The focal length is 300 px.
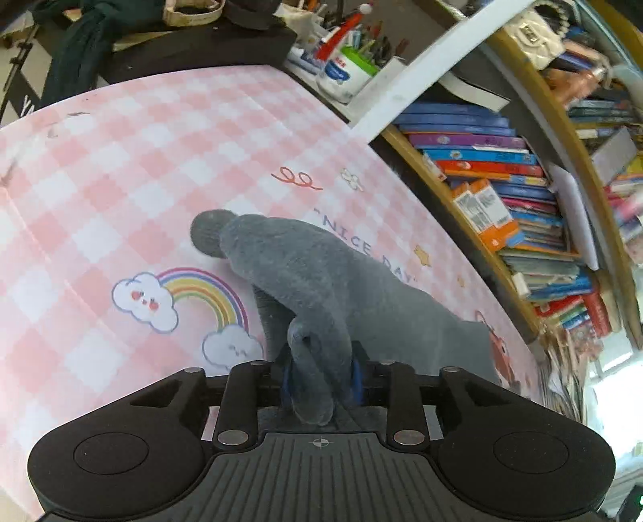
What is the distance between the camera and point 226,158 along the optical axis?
0.246 meters

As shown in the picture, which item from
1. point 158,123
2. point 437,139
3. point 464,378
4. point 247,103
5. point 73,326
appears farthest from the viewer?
point 437,139

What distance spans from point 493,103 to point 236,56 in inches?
16.56

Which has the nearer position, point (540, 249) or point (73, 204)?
point (73, 204)

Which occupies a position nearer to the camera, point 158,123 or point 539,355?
point 158,123

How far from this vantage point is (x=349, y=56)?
0.438 meters

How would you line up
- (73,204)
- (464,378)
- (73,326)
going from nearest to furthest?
(464,378), (73,326), (73,204)

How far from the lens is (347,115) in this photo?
0.521m

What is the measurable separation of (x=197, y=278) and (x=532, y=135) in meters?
0.655

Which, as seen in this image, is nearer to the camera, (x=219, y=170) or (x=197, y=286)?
(x=197, y=286)

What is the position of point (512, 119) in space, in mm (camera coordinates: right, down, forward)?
(391, -328, 465)

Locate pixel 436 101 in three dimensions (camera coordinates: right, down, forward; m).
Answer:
(0.216, -0.334, 0.470)

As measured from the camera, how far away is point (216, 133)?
0.252 metres

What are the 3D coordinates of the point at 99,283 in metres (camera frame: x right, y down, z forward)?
(-0.124, 0.003, 0.134)

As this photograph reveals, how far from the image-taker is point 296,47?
1.603ft

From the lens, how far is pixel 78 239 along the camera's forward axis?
13.3 centimetres

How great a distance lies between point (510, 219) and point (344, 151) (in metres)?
0.347

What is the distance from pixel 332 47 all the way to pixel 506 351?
2.054 ft

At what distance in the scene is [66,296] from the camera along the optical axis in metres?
0.117

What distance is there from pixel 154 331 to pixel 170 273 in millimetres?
39

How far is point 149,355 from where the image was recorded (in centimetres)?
13.8

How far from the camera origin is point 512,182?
499 millimetres

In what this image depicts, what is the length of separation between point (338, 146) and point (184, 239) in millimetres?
295
